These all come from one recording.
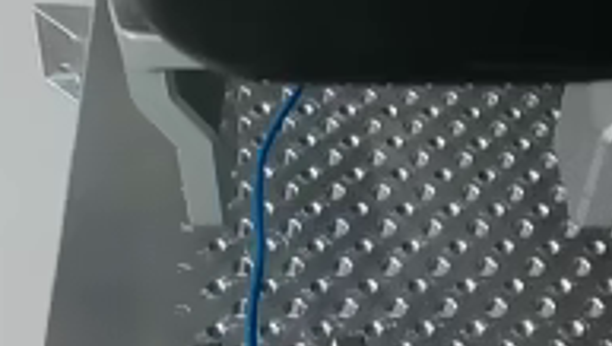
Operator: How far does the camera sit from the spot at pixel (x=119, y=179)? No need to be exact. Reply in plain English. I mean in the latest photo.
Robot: The camera sees the spot at pixel (x=119, y=179) at a depth of 412 mm.
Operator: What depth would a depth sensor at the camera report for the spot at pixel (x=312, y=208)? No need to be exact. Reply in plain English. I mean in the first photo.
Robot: The camera is separated from the spot at pixel (x=312, y=208) by 412 mm.
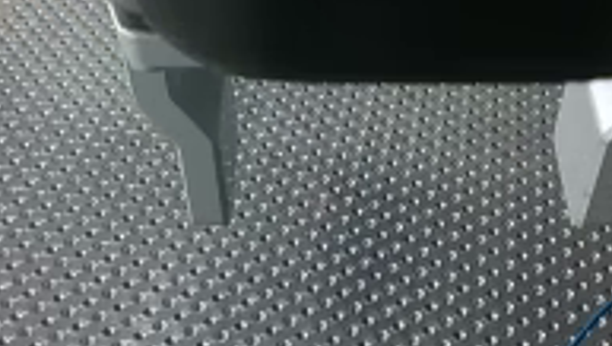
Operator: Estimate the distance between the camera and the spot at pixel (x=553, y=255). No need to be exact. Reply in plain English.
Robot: The spot at pixel (x=553, y=255) is at a depth of 677 mm.
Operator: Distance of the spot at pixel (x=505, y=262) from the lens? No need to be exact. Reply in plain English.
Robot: In this image, the depth of the spot at pixel (x=505, y=262) is roughly 670 mm.
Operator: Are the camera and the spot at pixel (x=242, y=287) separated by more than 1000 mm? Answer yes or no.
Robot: no
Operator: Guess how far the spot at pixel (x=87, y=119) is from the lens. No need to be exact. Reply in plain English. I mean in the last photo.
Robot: Relative to the camera, the spot at pixel (x=87, y=119) sits at a depth of 769 mm.
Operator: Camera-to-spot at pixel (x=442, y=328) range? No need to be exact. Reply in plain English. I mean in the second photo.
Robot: The depth of the spot at pixel (x=442, y=328) is 624 mm.
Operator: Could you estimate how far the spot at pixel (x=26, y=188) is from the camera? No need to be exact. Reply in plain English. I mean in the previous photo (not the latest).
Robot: The spot at pixel (x=26, y=188) is at a depth of 424 mm.
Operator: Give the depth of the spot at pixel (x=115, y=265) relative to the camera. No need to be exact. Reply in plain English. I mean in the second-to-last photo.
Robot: The estimated depth of the spot at pixel (x=115, y=265) from the camera is 383 mm.
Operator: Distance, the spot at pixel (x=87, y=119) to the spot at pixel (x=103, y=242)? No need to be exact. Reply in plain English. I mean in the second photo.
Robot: The real-world distance between the spot at pixel (x=87, y=119) and the spot at pixel (x=103, y=242) is approximately 139 mm.
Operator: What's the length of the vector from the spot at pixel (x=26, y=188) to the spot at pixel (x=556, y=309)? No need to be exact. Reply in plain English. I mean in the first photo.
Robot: Taking depth into account, the spot at pixel (x=26, y=188) and the spot at pixel (x=556, y=309) are 230 mm apart.
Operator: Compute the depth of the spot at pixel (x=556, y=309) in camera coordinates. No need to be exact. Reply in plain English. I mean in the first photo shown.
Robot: Along the camera's viewing axis, the spot at pixel (x=556, y=309) is 386 mm out.
